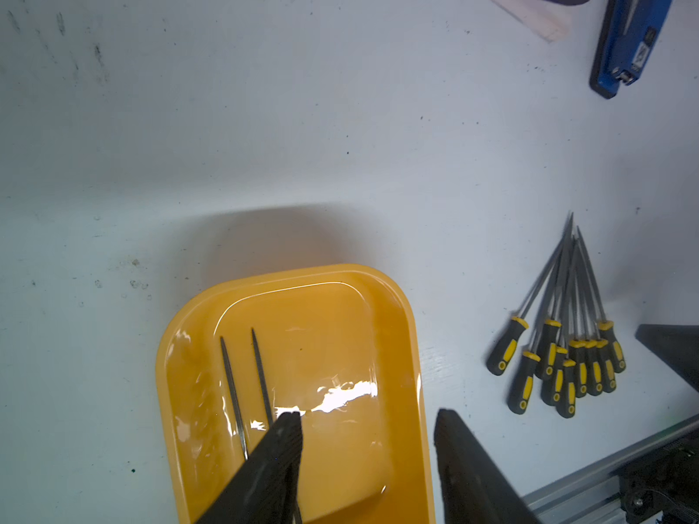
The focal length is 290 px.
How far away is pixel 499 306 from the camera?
304 millimetres

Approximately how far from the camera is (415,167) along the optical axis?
0.277 metres

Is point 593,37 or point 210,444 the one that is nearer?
point 210,444

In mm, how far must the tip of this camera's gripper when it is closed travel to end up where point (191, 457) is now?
167

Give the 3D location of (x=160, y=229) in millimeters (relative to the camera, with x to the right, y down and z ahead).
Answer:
(-145, -23, 238)

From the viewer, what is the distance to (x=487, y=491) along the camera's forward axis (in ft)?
0.198

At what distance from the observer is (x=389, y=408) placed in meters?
0.268

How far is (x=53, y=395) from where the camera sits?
23.0 cm

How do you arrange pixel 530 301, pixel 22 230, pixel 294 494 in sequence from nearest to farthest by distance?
pixel 294 494 < pixel 22 230 < pixel 530 301

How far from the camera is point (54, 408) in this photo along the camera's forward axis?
0.755ft

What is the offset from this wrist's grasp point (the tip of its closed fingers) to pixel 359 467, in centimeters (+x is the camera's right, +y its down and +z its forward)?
(0.3, 12.9, 18.0)

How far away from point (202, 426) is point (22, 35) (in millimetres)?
282

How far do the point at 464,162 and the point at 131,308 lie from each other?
31.2cm

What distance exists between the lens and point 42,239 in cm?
22.3

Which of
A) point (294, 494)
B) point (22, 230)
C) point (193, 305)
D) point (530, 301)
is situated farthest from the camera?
point (530, 301)

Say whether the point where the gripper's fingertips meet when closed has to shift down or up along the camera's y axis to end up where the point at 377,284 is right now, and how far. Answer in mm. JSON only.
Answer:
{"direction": "up", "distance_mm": 34}

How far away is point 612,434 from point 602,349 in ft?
0.375

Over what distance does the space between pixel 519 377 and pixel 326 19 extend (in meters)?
0.378

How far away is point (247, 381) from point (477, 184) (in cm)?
27.7

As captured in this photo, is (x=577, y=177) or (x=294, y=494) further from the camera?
(x=577, y=177)

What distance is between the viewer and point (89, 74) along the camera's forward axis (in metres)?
0.224

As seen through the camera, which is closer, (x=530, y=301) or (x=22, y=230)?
(x=22, y=230)

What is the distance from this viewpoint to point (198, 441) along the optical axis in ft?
0.702

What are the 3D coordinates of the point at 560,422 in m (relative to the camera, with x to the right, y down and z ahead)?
(0.248, 0.176, 0.329)

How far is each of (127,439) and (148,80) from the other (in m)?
0.257

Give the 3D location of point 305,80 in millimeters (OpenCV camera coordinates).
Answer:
(-37, -146, 254)

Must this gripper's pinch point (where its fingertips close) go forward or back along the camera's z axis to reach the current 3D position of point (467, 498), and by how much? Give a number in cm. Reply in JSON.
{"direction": "back", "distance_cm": 2.9}
